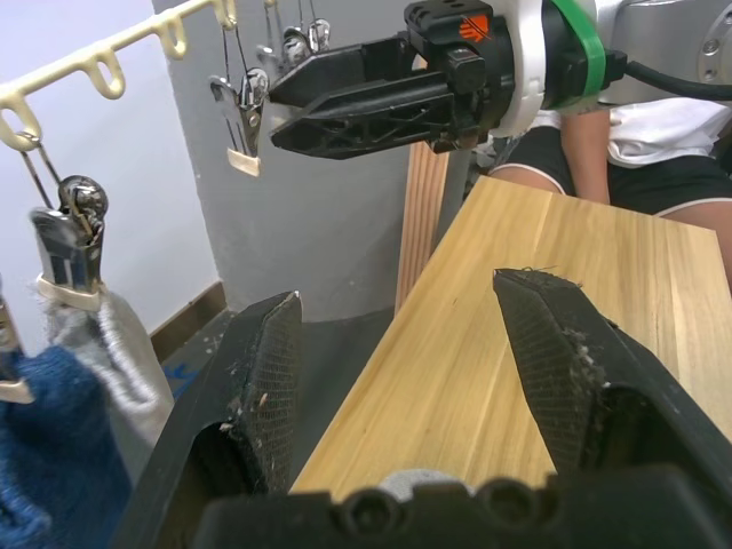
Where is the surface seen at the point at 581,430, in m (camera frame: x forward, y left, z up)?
(0.068, -0.032, -0.024)

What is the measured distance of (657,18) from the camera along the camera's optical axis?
0.191m

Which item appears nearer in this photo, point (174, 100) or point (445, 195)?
point (445, 195)

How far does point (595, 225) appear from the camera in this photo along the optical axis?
20.50 inches

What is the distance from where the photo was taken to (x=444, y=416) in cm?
32.1

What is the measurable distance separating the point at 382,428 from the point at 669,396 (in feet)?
0.886

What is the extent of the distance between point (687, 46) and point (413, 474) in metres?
0.270

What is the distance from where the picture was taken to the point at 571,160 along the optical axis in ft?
2.867

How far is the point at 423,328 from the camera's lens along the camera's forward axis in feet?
1.253

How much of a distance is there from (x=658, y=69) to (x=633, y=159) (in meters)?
0.780

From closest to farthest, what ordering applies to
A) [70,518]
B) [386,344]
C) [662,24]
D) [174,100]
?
[70,518], [662,24], [386,344], [174,100]

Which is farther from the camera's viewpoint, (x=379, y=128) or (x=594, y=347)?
(x=379, y=128)

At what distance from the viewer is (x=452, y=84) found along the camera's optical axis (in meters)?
0.176

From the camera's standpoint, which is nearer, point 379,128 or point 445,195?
point 379,128

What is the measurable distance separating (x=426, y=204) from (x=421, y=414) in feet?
0.910

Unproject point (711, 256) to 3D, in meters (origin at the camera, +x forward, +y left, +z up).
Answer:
(0.486, -0.375, 0.015)

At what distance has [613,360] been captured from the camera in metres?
0.066

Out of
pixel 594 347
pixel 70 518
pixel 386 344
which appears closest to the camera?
pixel 594 347

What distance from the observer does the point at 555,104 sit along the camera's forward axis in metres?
0.203

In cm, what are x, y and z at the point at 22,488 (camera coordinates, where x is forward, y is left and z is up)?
(12.4, 9.9, -6.2)

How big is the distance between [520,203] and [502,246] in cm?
10.0

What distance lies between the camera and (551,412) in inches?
3.06
